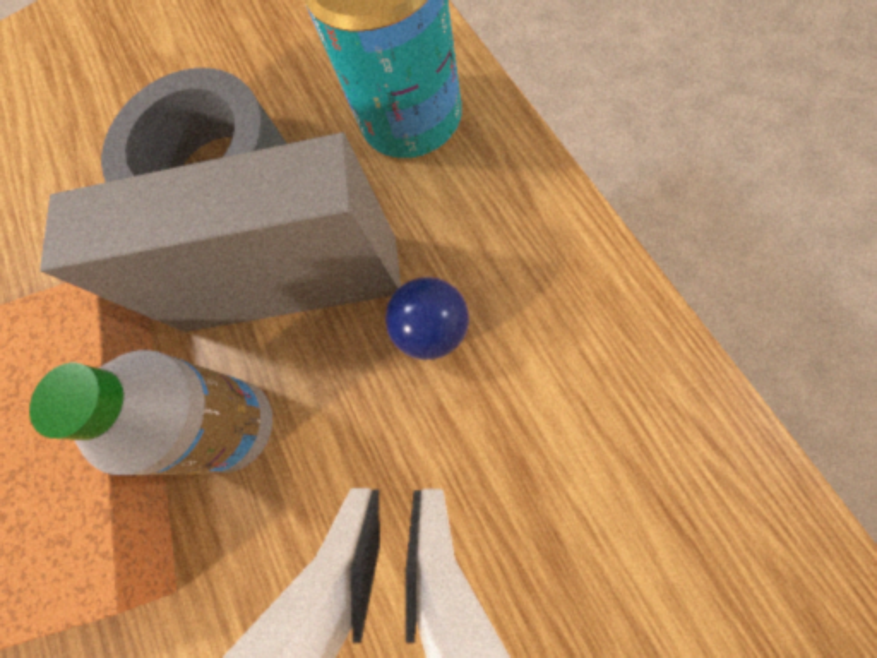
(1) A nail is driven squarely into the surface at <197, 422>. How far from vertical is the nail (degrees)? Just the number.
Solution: 90
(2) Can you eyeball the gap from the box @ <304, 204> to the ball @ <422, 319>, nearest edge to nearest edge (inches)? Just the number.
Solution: 0.3
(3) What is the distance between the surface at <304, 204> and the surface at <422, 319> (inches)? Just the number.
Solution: 3.2
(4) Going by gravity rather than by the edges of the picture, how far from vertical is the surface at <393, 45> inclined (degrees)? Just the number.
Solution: 0
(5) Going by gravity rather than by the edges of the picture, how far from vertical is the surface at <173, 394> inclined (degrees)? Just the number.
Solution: 34
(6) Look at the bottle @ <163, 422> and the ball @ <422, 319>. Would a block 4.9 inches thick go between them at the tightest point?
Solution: no
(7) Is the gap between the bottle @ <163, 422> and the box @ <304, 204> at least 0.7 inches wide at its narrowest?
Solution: yes
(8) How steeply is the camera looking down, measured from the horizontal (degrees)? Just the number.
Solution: 72
